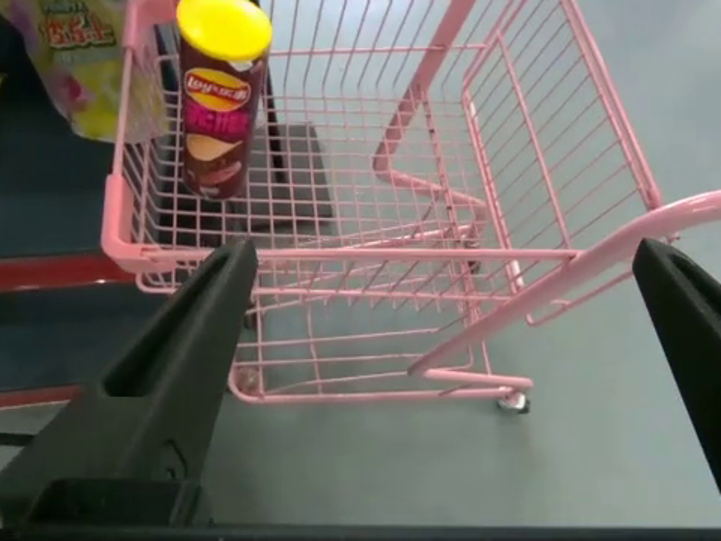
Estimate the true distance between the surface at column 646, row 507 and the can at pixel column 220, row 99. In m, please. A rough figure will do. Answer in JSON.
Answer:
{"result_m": 1.18}
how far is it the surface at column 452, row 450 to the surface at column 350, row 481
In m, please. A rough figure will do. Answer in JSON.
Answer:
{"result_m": 0.23}
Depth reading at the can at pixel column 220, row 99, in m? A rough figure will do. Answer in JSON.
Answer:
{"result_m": 0.43}
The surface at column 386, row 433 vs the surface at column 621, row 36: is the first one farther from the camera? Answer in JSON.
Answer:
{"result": false}
